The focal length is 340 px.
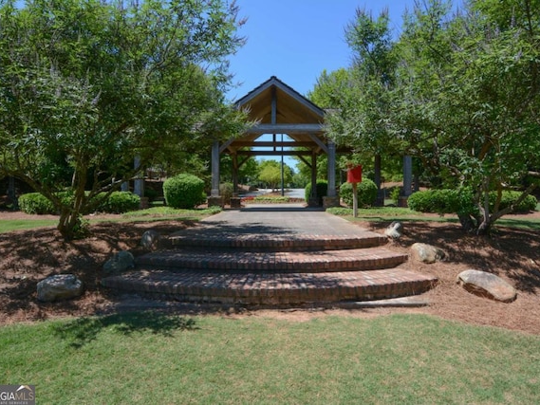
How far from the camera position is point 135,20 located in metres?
6.43

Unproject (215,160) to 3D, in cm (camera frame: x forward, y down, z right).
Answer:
(1541, -186, -241)

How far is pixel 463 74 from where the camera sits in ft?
18.1

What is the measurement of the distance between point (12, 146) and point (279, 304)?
442cm

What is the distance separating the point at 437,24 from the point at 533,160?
136 inches

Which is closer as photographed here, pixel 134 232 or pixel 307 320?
pixel 307 320

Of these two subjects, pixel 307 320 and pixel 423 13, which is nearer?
pixel 307 320

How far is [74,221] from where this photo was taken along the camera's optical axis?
6971mm

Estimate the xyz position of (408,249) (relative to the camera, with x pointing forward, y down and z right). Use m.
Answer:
(6.53, 0.91, 2.67)

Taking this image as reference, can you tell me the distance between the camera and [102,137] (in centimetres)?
524

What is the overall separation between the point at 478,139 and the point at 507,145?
1504mm

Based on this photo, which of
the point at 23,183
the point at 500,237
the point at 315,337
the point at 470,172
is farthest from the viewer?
the point at 23,183

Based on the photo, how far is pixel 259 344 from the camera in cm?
345

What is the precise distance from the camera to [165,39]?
6.59 metres

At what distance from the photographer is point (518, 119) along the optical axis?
5.61 m

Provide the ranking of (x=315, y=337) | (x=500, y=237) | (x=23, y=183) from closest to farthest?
(x=315, y=337) < (x=500, y=237) < (x=23, y=183)

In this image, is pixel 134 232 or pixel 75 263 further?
pixel 134 232

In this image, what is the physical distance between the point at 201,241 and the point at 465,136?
216 inches

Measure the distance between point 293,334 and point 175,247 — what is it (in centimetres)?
403

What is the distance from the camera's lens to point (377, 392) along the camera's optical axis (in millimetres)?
2650

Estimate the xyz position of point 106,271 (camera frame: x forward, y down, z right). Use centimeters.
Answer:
(566, 113, -266)

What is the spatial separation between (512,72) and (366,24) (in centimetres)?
587

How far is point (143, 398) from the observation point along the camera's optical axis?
2570 millimetres
